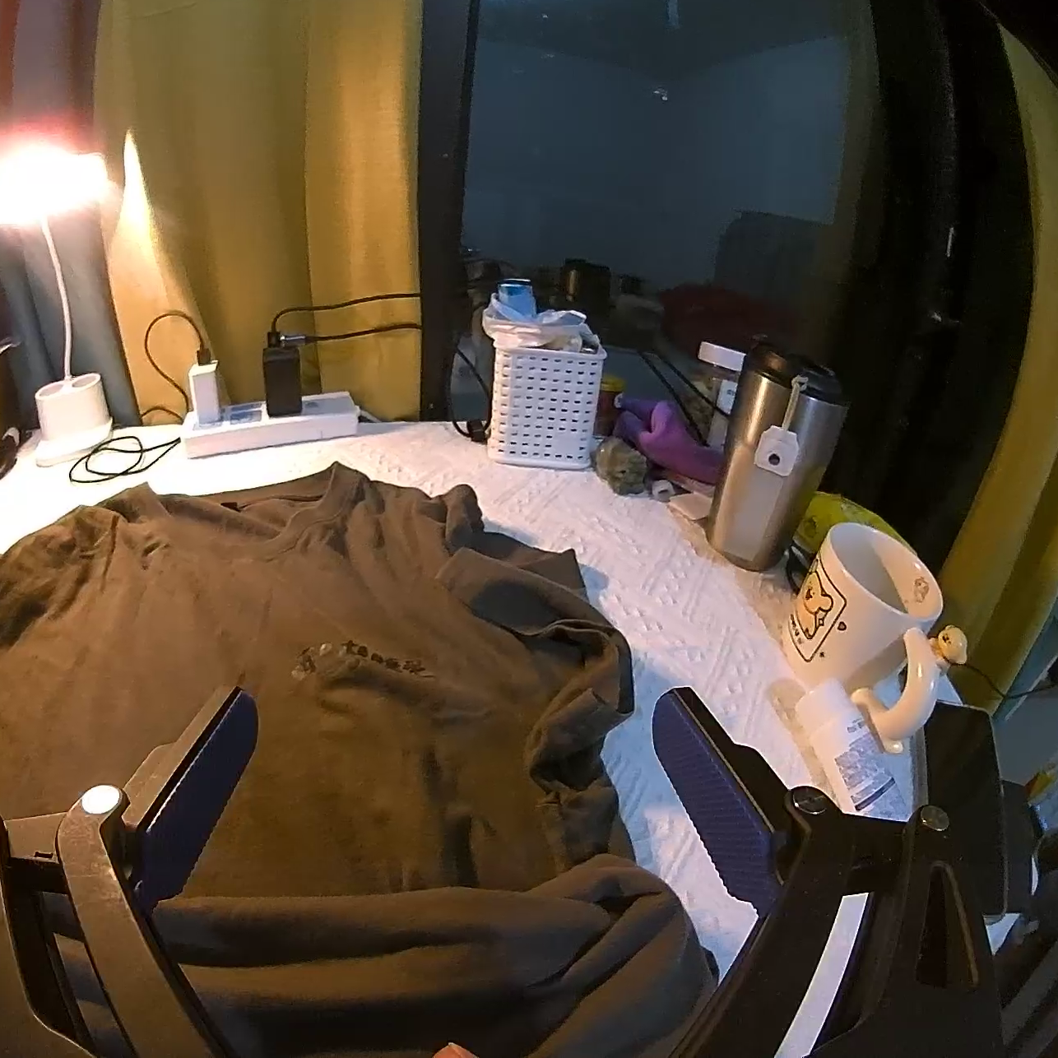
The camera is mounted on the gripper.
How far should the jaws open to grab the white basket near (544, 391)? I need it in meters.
0.094 m

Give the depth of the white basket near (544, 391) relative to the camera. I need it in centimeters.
42.5 cm

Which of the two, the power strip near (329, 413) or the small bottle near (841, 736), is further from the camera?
The power strip

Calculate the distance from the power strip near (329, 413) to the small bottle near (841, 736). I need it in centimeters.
50.9 cm

